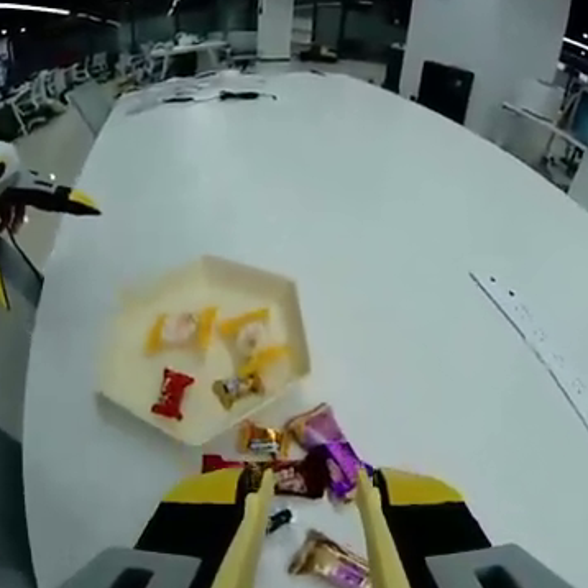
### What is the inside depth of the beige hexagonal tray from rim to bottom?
0.024 metres

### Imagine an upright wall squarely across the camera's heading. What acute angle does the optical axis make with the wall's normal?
45°

